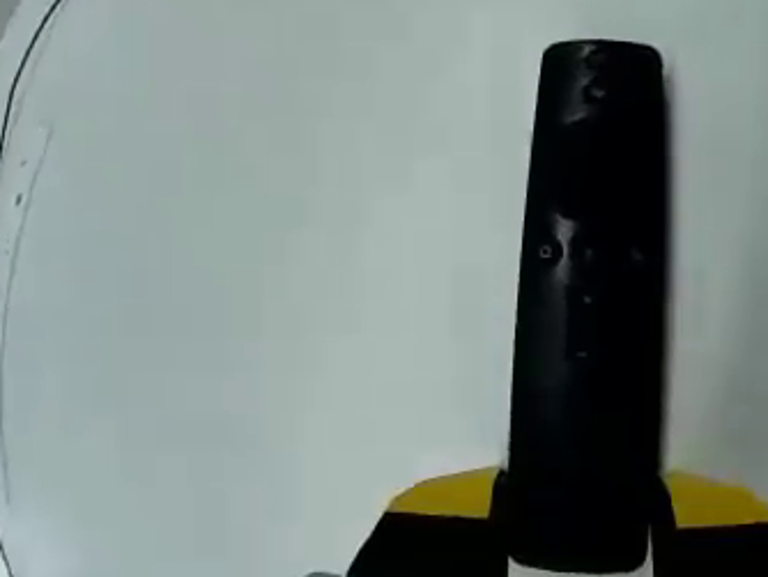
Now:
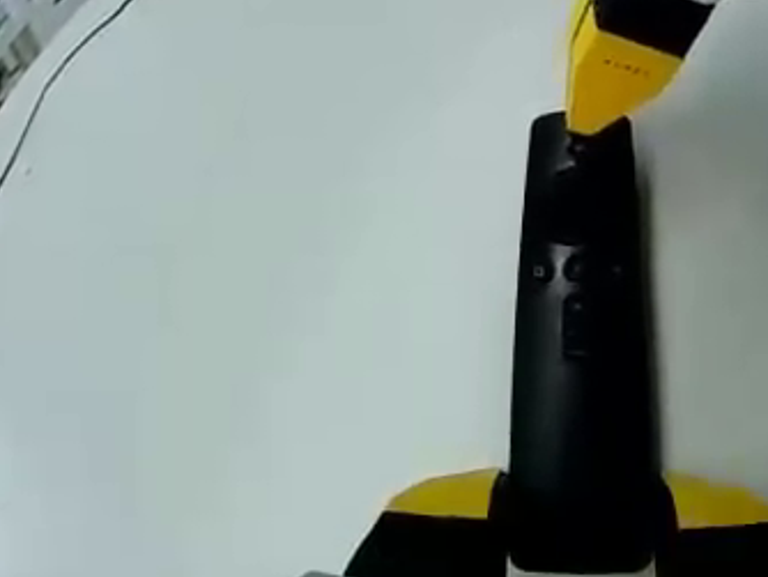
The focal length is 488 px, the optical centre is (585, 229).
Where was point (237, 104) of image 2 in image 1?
[344, 56]
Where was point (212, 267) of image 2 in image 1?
[425, 320]
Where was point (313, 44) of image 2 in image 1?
out of view
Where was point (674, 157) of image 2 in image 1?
out of view
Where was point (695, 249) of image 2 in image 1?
out of view
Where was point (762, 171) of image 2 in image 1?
out of view
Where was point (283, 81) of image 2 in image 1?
[414, 16]
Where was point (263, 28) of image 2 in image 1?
out of view
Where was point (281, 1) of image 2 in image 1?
out of view
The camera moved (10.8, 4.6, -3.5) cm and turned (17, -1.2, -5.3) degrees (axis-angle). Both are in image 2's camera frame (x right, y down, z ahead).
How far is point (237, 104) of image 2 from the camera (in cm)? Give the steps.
Same point in image 1: (344, 56)
Lens distortion: too large to triangulate
Depth by eye ≈ 21.4 cm
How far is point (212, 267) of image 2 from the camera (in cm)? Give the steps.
Same point in image 1: (425, 320)
Lens distortion: too large to triangulate
Depth by eye ≈ 16.0 cm
